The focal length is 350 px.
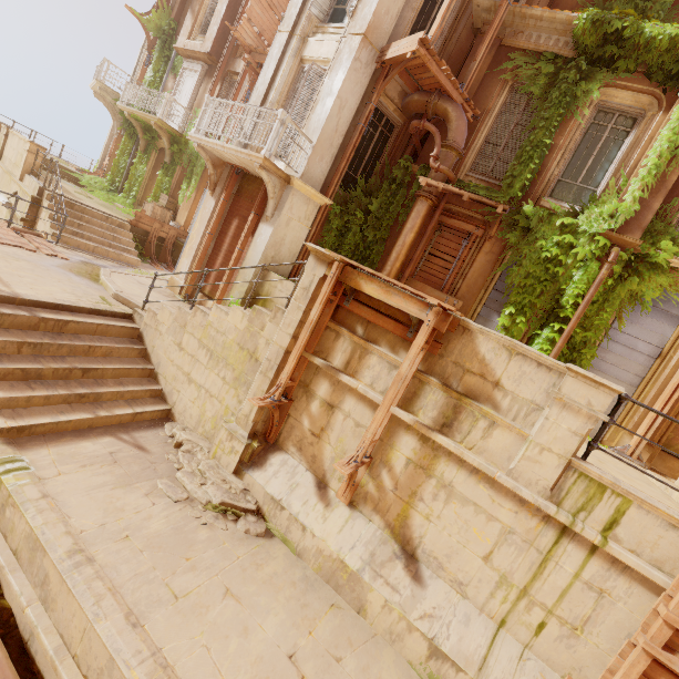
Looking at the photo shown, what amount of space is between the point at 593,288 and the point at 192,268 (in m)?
10.9

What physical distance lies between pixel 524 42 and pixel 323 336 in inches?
399

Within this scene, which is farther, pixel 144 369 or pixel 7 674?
pixel 144 369

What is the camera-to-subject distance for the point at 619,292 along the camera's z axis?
8.65 m

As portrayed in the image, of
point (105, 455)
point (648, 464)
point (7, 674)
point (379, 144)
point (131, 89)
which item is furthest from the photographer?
point (131, 89)

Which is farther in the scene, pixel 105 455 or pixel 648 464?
pixel 648 464

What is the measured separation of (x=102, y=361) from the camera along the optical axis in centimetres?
721

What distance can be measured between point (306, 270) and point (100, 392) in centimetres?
451

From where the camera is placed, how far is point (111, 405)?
22.2 feet

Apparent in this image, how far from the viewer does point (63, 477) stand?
5.09m

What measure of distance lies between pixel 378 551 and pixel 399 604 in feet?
2.32

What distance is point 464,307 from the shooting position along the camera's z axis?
10071 millimetres

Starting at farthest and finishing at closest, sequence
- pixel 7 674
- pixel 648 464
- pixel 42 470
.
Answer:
pixel 648 464 > pixel 42 470 > pixel 7 674

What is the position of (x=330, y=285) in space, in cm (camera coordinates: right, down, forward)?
(-14, -87, 574)

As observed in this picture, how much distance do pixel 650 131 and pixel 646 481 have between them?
8202mm

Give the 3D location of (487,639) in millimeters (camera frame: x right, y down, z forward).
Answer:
(1988, 4020, 4666)

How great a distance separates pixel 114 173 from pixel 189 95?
613cm

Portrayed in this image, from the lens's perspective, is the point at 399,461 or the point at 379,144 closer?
the point at 399,461

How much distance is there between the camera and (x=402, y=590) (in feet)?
16.6

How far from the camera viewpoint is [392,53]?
8861 millimetres

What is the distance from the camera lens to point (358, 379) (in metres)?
5.92

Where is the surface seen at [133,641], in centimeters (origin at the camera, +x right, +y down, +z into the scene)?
(-211, 310, 360)

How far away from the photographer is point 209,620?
13.7 ft
